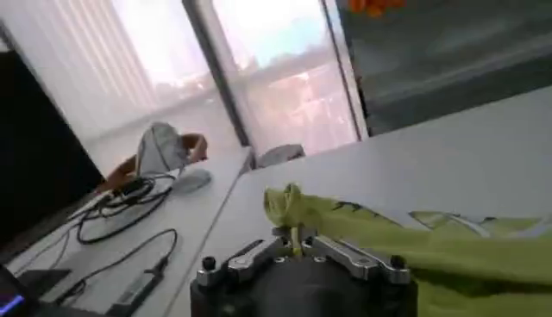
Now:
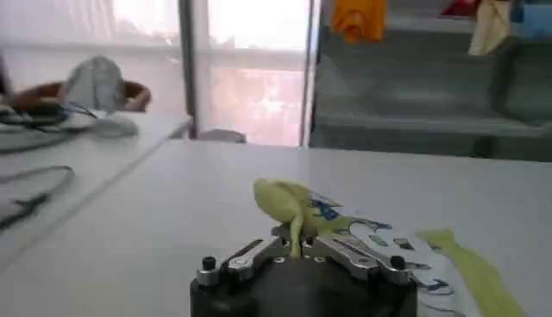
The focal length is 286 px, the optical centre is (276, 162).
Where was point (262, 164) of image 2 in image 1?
[337, 169]
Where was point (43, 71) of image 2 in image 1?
[117, 152]
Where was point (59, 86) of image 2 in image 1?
[135, 160]
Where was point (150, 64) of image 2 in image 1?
[195, 112]
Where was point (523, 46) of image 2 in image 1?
out of view
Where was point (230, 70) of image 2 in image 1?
[266, 89]
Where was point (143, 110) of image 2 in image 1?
[205, 156]
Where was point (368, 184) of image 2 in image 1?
[458, 152]
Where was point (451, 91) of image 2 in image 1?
[507, 15]
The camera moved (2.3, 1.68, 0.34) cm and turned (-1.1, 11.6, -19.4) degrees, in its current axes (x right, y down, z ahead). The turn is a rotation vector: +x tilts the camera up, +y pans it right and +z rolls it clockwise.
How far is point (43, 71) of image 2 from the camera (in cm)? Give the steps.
Same point in image 1: (117, 152)
Lens distortion: small
Corrected for the turn = (117, 152) rotated by (1.1, -11.6, 19.4) degrees = (47, 74)
Parallax in x = 47 - 43 = 4 px, too small to triangulate
Depth by eye ~ 175.5 cm
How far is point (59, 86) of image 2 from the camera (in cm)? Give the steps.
Same point in image 1: (135, 160)
Lens distortion: small
Corrected for the turn = (135, 160) rotated by (1.1, -11.6, 19.4) degrees = (66, 90)
Parallax in x = 66 - 59 = 7 px, too small to triangulate
Depth by eye ~ 137.7 cm
